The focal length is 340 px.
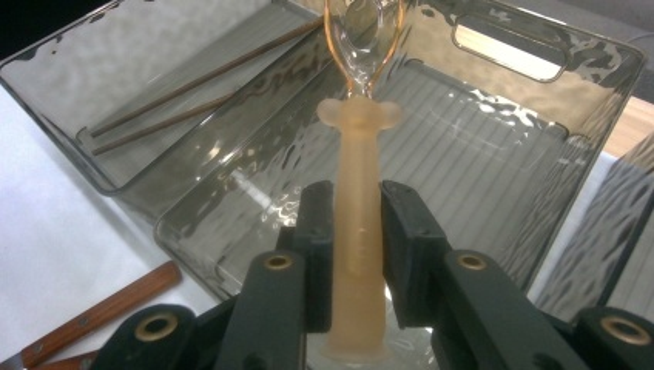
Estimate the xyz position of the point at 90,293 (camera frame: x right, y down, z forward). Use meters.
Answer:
(-0.161, 0.073, 0.227)

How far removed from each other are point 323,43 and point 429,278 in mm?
202

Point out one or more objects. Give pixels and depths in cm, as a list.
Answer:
- translucent spoon (358, 255): 8.1 cm

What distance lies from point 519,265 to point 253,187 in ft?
0.525

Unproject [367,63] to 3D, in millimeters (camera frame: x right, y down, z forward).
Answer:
(13, -37, 100)

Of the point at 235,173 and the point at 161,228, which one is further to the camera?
the point at 235,173

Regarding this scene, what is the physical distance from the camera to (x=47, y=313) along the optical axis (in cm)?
22.2

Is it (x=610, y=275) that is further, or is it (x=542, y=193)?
(x=542, y=193)

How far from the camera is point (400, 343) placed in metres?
0.199

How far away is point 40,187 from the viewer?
0.271 metres

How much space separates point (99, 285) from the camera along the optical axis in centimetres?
22.9

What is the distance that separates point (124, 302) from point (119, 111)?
176mm

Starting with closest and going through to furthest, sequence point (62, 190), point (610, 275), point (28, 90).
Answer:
point (610, 275), point (28, 90), point (62, 190)

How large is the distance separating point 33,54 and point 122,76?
0.064m

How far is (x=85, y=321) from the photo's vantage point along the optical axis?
20.8cm

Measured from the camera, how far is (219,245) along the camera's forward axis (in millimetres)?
220

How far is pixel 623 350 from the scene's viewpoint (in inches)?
2.05

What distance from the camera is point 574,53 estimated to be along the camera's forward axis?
223mm
